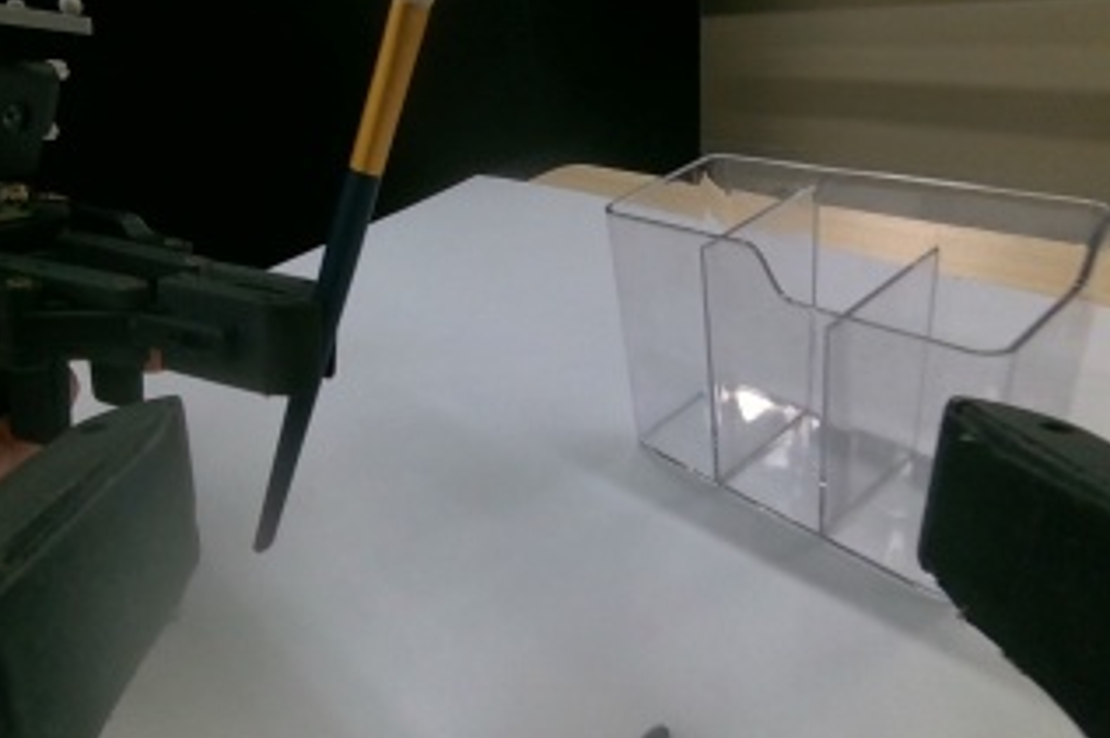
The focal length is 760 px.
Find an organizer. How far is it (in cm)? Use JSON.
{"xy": [838, 327], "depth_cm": 19.9}
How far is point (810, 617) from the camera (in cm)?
22.2
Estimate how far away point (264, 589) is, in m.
0.278
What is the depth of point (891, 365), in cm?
19.2
